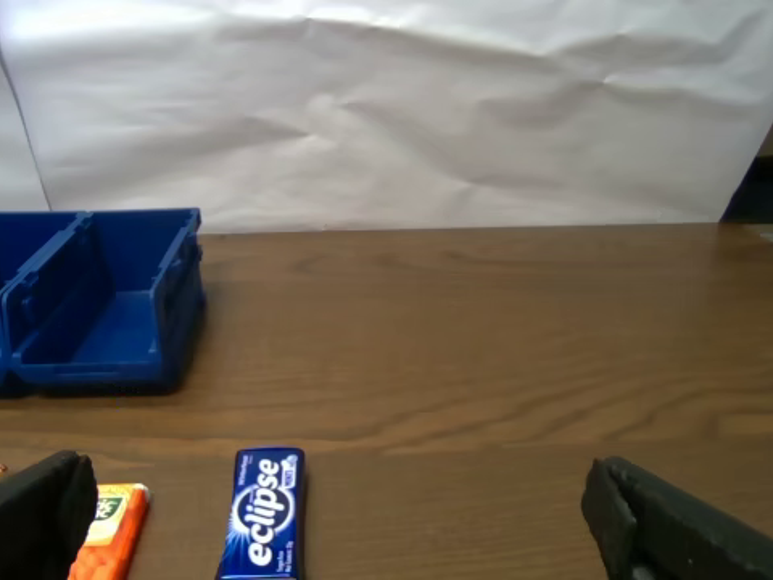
[request] If I push the tray located at (181, 306) from its right side, will it move away from the centre or toward the centre of the photo?
[reply] away from the centre
[request] Which way does the orange box located at (116, 516) travel if it's shoved inward, toward the photo's middle, right or left?
[reply] right
